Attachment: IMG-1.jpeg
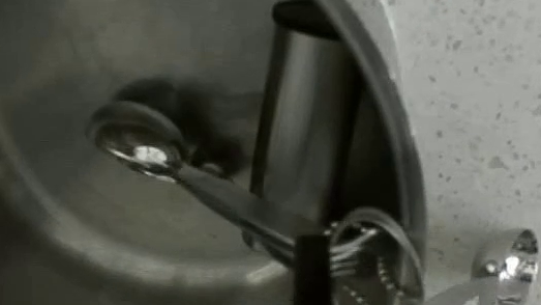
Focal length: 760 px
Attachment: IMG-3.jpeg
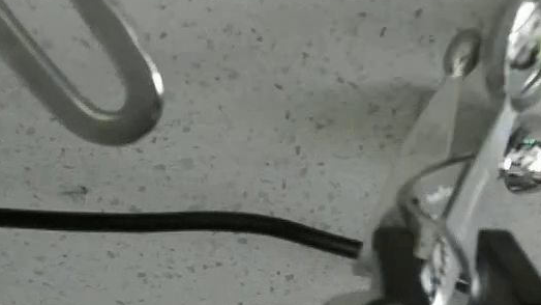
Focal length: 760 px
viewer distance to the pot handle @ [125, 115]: 0.161 metres
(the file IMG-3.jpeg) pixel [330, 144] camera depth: 0.290 metres
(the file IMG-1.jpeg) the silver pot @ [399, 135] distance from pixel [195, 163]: 0.127 metres
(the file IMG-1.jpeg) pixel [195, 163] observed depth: 0.270 metres
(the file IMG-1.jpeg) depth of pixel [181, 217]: 0.282 metres
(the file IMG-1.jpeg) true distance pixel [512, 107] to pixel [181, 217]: 0.124 metres
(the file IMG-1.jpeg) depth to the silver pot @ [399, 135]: 0.155 metres
